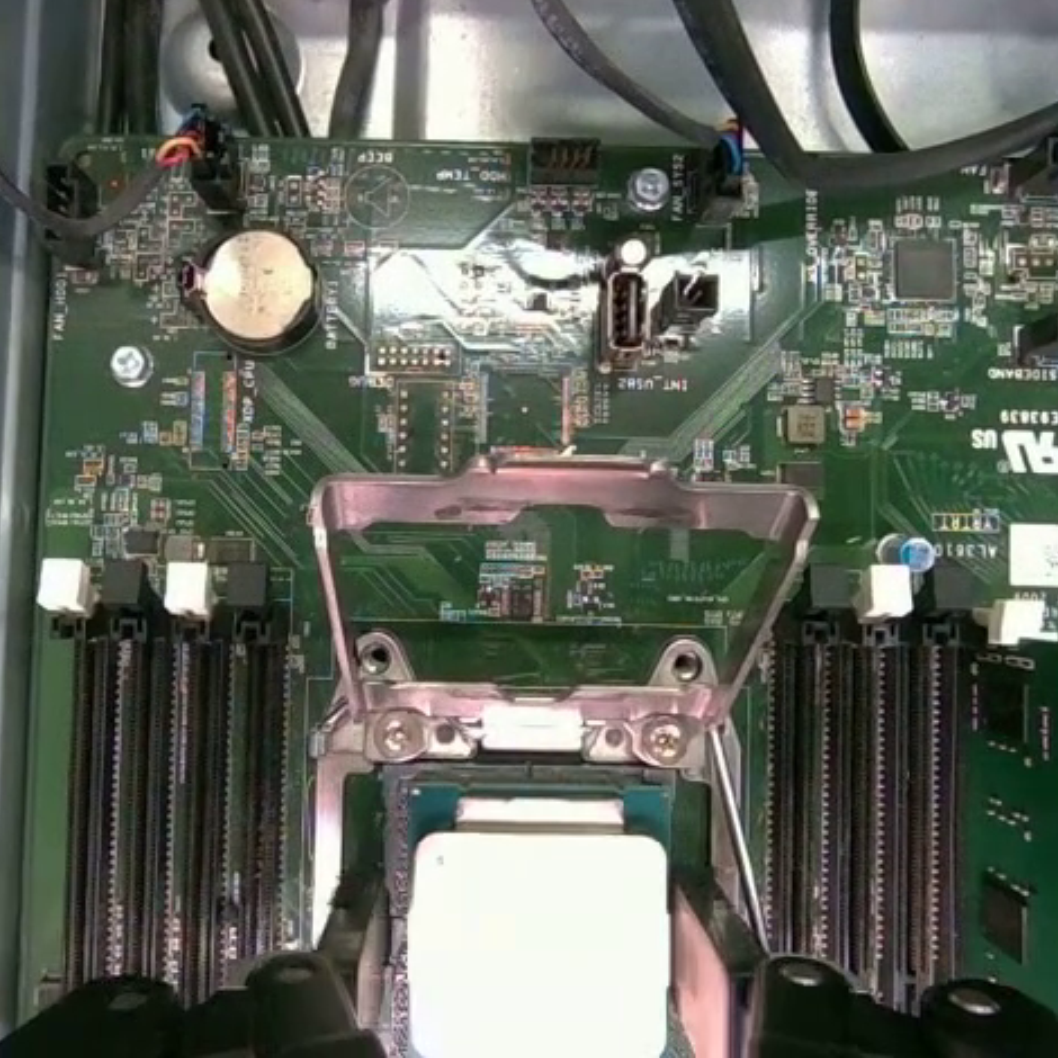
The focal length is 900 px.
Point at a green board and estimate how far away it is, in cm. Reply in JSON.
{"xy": [446, 354], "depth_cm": 16.5}
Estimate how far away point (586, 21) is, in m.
0.18
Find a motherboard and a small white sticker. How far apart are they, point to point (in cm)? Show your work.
Motherboard: at (957, 359), depth ≈ 16.6 cm
Small white sticker: at (1043, 550), depth ≈ 16.4 cm
Difference in the image plane ≈ 3.9 cm
Depth difference = 16.6 − 16.4 = 0.2 cm
Straight-line distance = √(difference in the image plane² + depth difference²) = √(3.9² + 0.2²) = 3.9 cm
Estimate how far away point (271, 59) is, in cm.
17.8
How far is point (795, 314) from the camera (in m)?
0.17
